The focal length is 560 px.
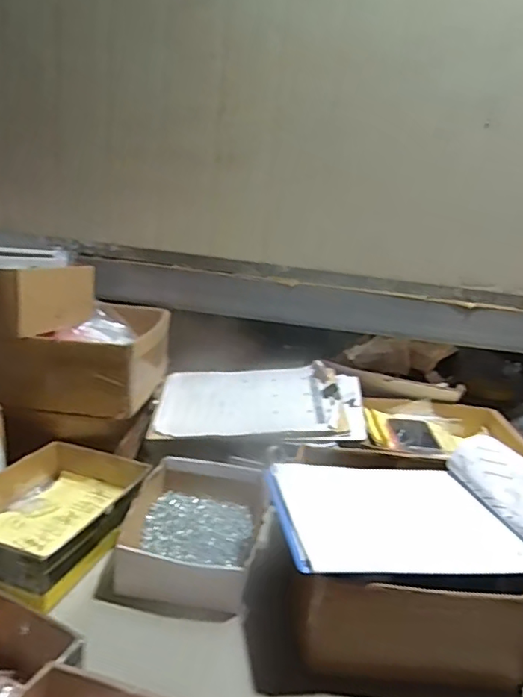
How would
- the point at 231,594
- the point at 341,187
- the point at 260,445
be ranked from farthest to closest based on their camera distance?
the point at 341,187
the point at 260,445
the point at 231,594

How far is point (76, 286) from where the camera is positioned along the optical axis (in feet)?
2.968

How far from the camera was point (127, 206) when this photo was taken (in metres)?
1.034

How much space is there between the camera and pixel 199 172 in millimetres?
1004

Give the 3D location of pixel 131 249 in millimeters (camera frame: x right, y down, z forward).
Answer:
(-237, -180, 1011)

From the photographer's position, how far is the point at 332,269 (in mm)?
1008

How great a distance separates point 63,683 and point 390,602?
0.319 m

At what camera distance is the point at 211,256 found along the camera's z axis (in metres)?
1.036

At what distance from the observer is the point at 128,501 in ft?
2.356

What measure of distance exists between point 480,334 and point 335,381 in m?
0.286

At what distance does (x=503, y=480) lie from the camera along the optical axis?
69.6 centimetres

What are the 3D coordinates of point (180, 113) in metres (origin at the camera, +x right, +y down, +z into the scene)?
(-0.142, -0.414, 0.977)

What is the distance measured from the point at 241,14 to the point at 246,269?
0.423 m

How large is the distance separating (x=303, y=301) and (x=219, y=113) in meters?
0.364

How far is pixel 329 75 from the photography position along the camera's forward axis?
93.1cm

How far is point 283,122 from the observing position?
95.8cm

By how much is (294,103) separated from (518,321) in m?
0.554

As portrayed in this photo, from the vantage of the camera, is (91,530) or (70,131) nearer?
(91,530)

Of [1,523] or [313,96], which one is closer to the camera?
[1,523]

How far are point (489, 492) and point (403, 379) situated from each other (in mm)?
384

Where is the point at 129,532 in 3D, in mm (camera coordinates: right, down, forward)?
(-174, 243, 734)

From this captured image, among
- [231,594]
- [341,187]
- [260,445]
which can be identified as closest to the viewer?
[231,594]

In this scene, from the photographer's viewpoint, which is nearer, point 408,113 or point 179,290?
point 408,113
